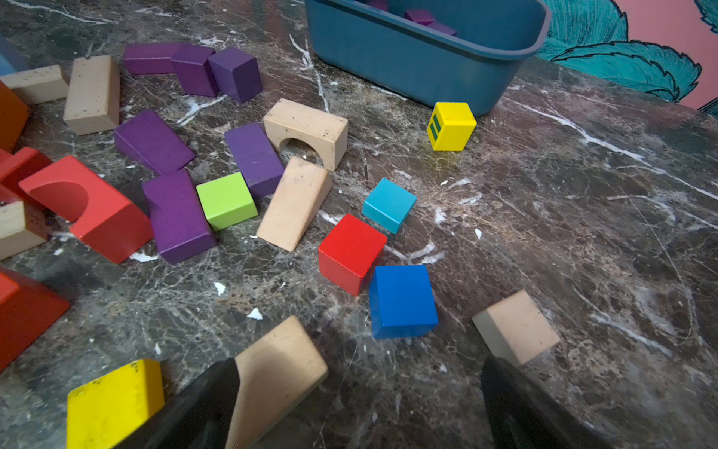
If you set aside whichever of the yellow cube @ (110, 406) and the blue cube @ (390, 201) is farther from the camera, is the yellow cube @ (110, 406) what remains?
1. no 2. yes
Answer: 2.
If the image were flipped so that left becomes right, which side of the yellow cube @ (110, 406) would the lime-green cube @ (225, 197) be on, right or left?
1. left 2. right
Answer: 1.
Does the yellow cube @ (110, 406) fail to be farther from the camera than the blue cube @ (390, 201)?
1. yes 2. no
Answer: 1.
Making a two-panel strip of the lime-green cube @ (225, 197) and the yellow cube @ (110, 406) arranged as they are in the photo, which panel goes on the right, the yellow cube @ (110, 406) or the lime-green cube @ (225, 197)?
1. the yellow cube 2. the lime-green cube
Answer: 2.
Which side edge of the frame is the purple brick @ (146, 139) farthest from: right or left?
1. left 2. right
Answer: 2.
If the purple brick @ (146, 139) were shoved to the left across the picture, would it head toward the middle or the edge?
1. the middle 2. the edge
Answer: 2.
